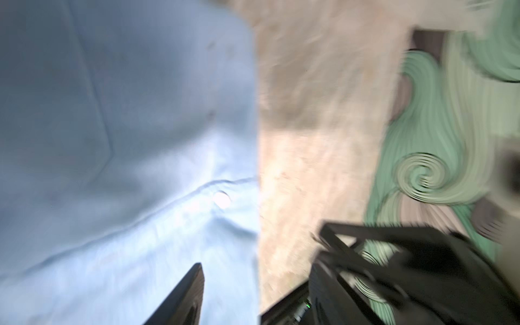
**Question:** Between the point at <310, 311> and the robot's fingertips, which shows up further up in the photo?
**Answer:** the robot's fingertips

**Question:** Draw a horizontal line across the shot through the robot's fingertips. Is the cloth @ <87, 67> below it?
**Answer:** no

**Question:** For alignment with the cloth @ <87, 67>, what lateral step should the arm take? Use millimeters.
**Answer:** left: 80 mm

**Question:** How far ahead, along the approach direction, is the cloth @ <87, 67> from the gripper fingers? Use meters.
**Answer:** ~0.039 m

